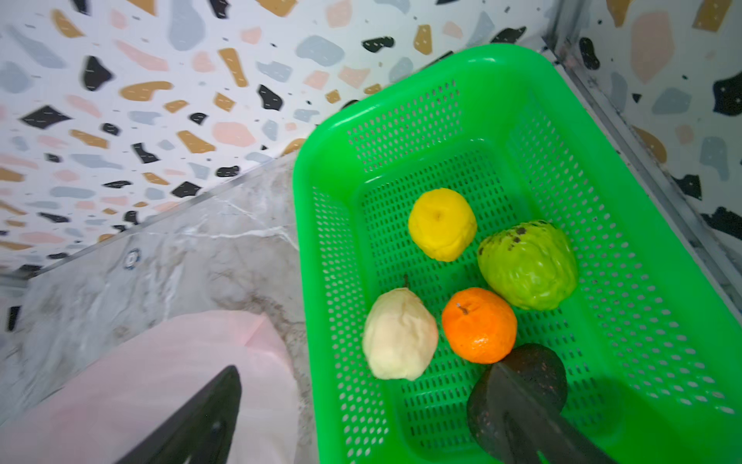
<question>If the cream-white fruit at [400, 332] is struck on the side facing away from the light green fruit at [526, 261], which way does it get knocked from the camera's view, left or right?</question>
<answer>right</answer>
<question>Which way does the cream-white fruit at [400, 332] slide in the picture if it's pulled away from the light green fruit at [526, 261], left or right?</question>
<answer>left</answer>
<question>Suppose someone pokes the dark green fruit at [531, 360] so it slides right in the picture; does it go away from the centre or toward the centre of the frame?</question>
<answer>away from the centre</answer>
